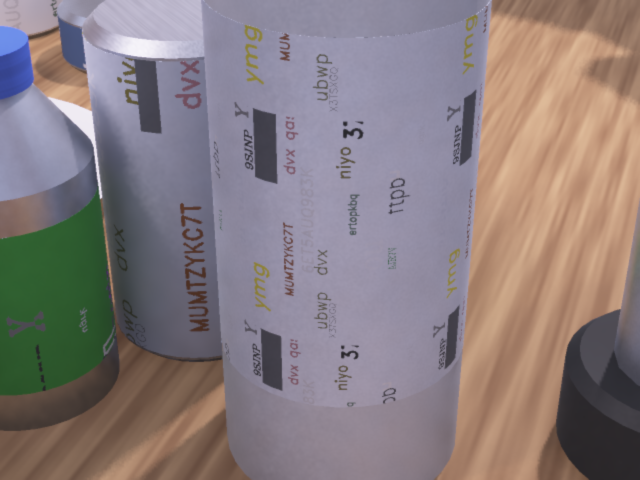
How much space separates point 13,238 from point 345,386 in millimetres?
109

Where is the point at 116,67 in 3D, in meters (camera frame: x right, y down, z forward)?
(-0.063, -0.053, 0.333)

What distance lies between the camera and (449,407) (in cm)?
33.0

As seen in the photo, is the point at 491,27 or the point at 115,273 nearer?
the point at 115,273

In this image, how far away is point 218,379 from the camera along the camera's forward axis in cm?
38.1

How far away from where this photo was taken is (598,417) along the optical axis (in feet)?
1.049

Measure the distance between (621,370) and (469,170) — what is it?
0.287 ft

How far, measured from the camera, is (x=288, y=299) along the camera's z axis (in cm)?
29.1

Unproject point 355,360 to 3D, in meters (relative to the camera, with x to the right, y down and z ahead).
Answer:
(0.010, 0.033, 0.297)

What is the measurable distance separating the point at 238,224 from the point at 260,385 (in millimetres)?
52

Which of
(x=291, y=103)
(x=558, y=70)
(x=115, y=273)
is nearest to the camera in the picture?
(x=291, y=103)

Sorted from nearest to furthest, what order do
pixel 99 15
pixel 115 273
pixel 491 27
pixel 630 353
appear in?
pixel 630 353
pixel 99 15
pixel 115 273
pixel 491 27

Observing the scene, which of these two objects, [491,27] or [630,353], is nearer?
[630,353]

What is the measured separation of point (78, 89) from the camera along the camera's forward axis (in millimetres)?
607

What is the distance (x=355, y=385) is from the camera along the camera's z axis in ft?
0.991

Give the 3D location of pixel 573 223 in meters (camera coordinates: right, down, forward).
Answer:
(0.112, -0.007, 0.476)

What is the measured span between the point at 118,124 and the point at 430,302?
4.69 inches

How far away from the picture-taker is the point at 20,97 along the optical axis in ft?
1.057

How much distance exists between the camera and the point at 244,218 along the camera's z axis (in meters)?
0.287

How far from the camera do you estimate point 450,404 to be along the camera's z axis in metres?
0.330

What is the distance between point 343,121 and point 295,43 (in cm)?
2.2

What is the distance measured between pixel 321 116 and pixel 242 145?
2.6 cm

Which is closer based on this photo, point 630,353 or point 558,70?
point 630,353
